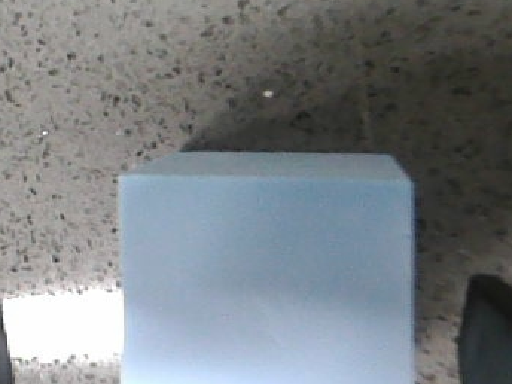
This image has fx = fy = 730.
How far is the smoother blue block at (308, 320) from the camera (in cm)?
14.8
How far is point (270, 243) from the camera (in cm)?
14.9
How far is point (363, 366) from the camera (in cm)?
14.7
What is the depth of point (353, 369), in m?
0.15
